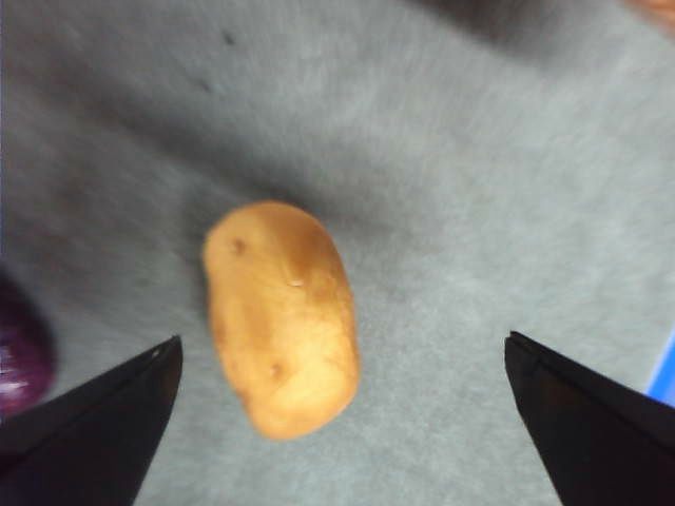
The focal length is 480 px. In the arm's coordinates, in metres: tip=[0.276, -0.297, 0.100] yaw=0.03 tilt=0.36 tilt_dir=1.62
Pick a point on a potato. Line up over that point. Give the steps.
Potato: at (283, 315)
Going straight down, the gripper lands at: (346, 323)
Offset right in the image ≈ -0.023 m
Offset up in the image ≈ 0.005 m
Image right, in the arm's axes = (cos(yaw), sin(yaw)) = (cos(0.03), sin(0.03)) = (1.000, 0.030)
Image up, in the arm's axes = (-sin(yaw), cos(yaw)) = (-0.030, 1.000)
Move = offset right · image right + offset up · image up = -0.023 · (1.000, 0.030) + 0.005 · (-0.030, 1.000) = (-0.023, 0.004) m
New position = tip + move = (0.276, -0.297) + (-0.023, 0.004) = (0.253, -0.293) m
Distance to move = √((-0.023)² + 0.004²) = 0.023 m
Lined up to begin with (within 0.02 m)? 0.023 ≥ 0.02, so no
